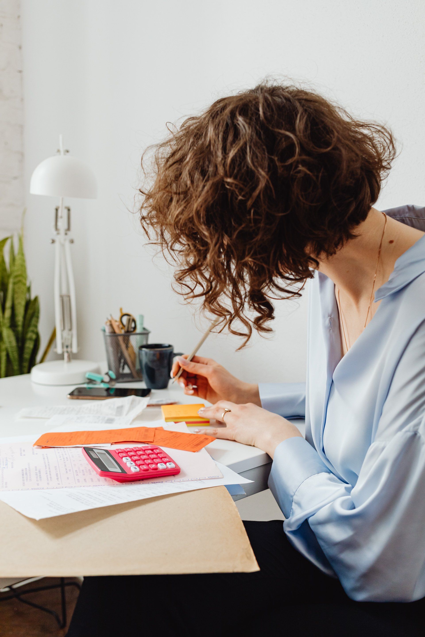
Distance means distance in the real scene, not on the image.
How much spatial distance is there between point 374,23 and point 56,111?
1.32 metres

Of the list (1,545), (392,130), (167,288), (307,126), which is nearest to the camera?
(1,545)

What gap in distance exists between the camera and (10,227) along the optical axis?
2.00m

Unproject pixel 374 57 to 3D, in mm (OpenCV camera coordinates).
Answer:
(355, -571, 1026)

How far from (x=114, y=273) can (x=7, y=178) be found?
66cm

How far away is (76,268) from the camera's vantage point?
196 centimetres

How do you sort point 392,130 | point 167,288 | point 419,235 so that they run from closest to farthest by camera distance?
1. point 419,235
2. point 392,130
3. point 167,288

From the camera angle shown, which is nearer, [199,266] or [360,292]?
[199,266]

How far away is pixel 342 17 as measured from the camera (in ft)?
3.51

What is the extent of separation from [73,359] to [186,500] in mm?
996

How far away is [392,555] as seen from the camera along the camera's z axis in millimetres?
547

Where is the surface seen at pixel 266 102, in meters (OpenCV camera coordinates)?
(0.07, -0.27, 0.59)

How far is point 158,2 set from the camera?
1501 mm

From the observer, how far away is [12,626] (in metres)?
1.42

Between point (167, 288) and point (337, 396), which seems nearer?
point (337, 396)

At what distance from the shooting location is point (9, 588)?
61.0 inches

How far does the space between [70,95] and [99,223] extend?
1.74ft

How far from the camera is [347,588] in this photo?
60 cm

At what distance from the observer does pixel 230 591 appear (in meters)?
0.61

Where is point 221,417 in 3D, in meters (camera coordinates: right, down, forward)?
(0.02, 0.19, 0.92)

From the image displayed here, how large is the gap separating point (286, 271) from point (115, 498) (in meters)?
0.37

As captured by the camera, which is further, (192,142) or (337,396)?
(337,396)

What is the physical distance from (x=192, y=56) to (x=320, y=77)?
0.48 metres
